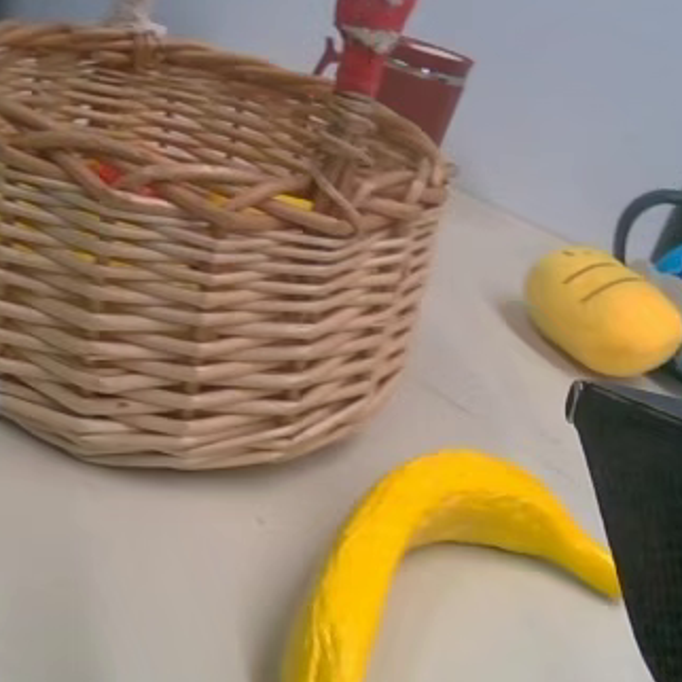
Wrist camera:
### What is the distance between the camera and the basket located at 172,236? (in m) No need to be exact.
0.22

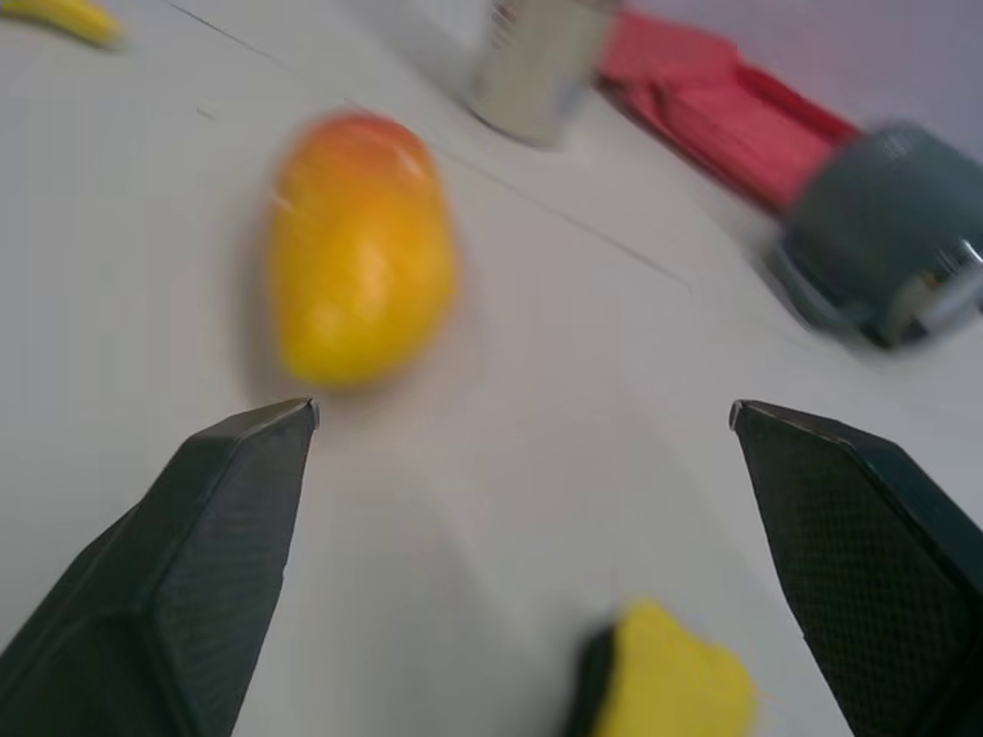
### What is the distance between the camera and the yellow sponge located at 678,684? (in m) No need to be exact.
0.13

